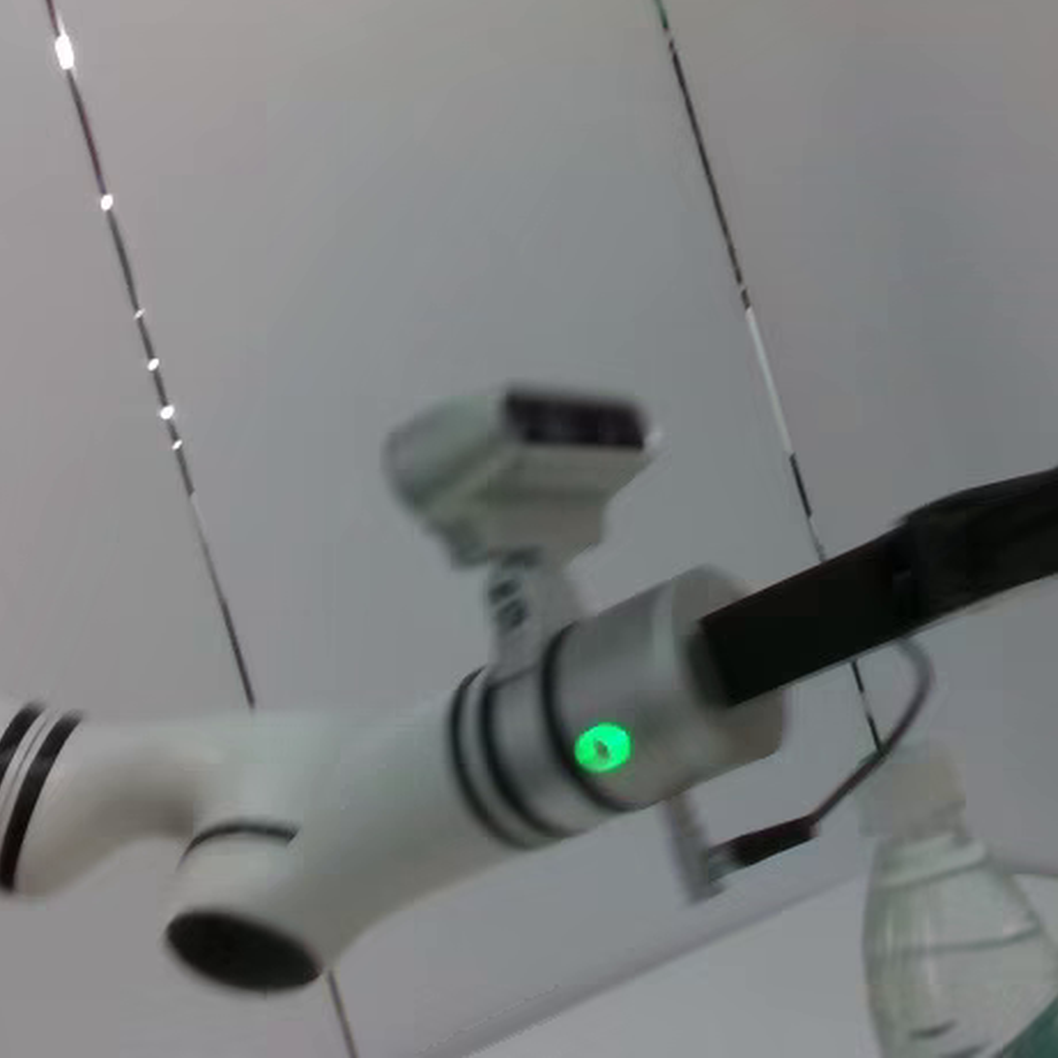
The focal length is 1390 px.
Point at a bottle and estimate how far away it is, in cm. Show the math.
Pixel: (955, 944)
Edge pixels: (864, 948), (1023, 895)
Size in the image = sqrt((1023 - 864)^2 + (948 - 895)^2) = 168 px
True size: about 5.1 cm
Depth = focal length * true size / size in the image = 1390 * 5.1 / 168 = 42.2 cm
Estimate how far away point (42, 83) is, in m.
0.88
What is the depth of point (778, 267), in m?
1.00
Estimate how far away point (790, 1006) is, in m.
0.80
